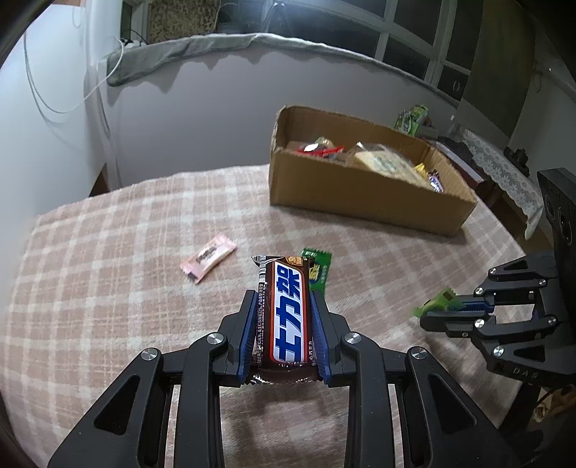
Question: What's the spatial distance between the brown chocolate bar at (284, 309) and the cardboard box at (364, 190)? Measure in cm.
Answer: Approximately 14.4 centimetres.

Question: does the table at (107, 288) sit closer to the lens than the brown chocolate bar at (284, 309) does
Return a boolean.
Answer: False

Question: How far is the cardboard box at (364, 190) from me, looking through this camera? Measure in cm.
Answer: Approximately 19.8 centimetres.

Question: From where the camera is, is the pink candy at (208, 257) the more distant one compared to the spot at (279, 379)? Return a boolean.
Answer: True

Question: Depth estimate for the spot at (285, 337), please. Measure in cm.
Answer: Approximately 9.7 centimetres.

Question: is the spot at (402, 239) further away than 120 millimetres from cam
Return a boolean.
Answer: True

